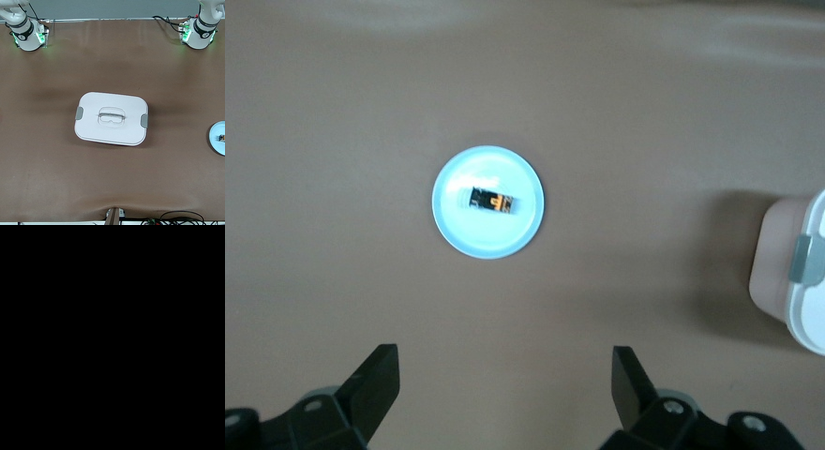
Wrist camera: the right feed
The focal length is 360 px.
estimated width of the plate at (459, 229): 7 inches
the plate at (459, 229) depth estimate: 24 inches
